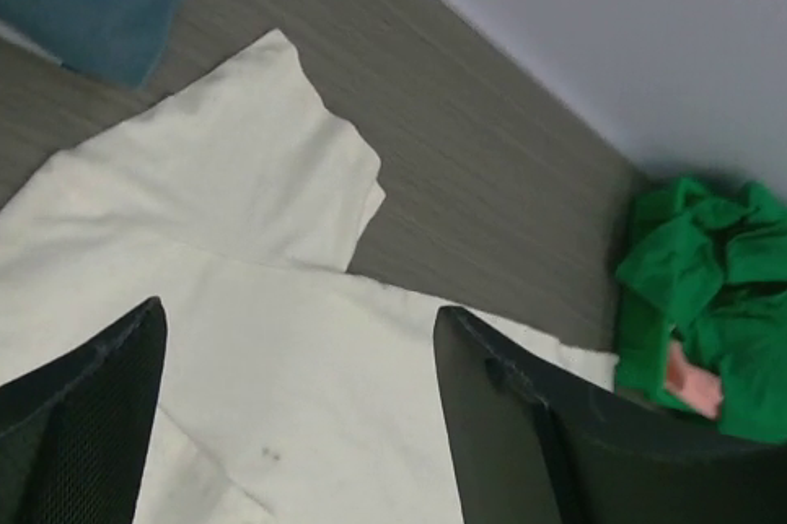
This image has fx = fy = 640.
Question: Which side of the fingers is the cloth located at (228, 200) on, and how far over? (in mm)
Answer: Left: 59 mm.

Question: How far does the hand need to go straight ahead to be even with the cloth located at (228, 200)? (in mm)
Answer: 226 mm.

